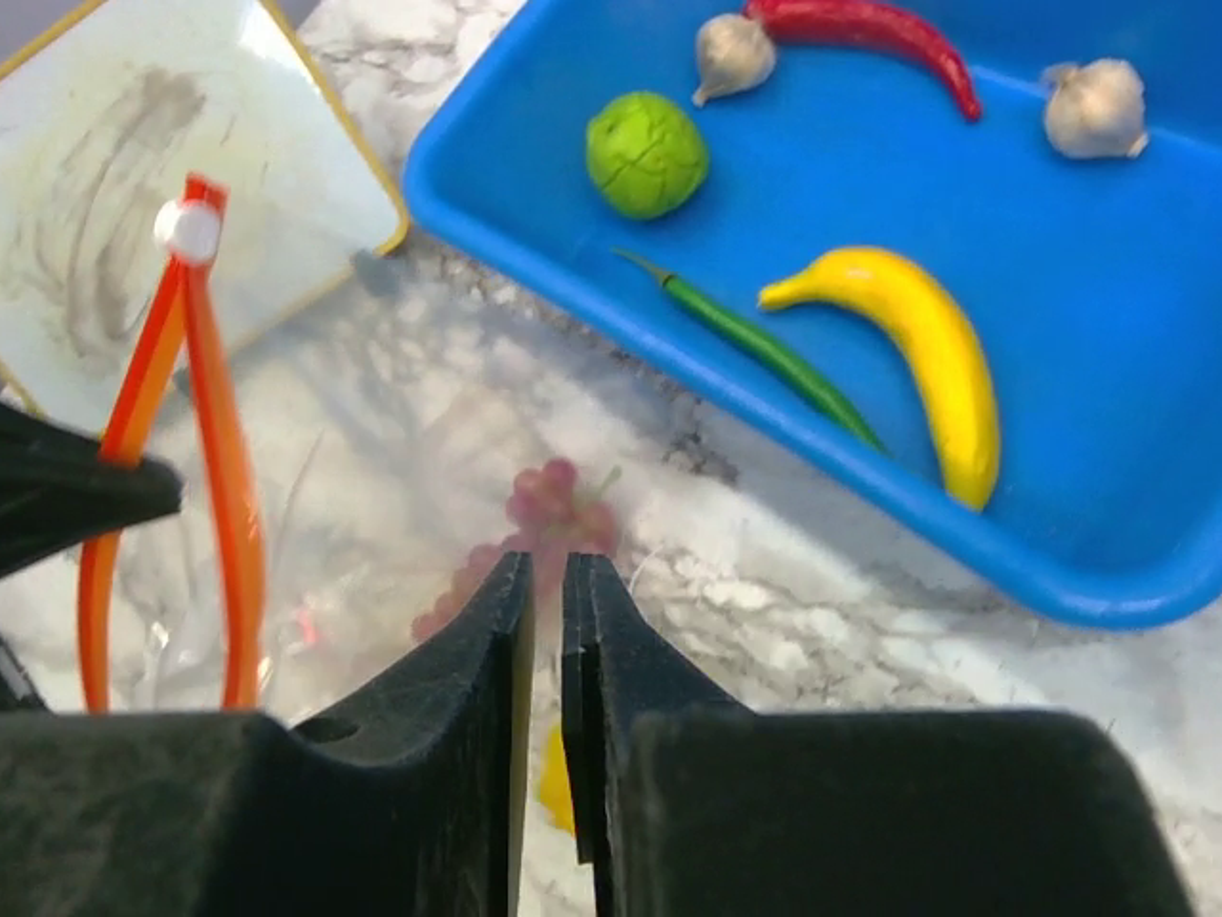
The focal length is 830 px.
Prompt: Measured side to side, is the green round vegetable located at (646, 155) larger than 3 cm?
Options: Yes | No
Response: Yes

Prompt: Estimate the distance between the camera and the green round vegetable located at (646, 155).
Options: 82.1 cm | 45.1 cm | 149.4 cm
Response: 45.1 cm

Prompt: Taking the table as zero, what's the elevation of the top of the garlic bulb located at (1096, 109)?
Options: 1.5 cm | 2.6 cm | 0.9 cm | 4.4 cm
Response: 4.4 cm

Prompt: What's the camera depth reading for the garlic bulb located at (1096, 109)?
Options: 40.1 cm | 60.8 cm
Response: 40.1 cm

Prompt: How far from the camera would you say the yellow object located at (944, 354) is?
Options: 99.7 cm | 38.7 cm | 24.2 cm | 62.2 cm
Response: 38.7 cm

